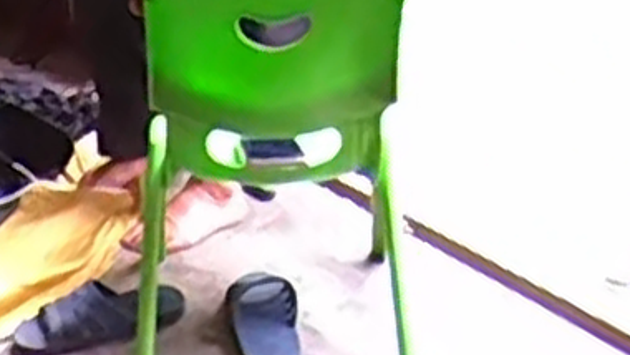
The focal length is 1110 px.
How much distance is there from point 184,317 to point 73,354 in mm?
166

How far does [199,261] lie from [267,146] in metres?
0.404

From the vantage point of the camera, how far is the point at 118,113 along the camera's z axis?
192.0cm

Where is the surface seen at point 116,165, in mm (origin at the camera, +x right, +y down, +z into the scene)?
(-360, -24, 2009)

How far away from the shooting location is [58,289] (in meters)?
1.637

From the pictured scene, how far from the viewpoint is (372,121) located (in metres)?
1.353

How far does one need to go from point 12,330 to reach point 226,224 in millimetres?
430

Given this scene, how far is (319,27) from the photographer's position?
1277 mm

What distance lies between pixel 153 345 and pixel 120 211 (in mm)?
497

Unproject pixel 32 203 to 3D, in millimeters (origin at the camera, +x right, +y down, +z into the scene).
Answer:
(-473, 42, 1831)

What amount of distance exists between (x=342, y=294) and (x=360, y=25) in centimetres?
51.6

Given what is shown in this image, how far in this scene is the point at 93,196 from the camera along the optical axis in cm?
191.5

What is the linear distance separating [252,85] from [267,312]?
0.354 m

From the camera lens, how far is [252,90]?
1.345m

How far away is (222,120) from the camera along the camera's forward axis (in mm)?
1353

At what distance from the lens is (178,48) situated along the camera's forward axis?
129.1cm

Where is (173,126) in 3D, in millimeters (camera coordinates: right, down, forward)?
(-172, -62, 1351)

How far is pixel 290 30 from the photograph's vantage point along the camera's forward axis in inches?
50.32
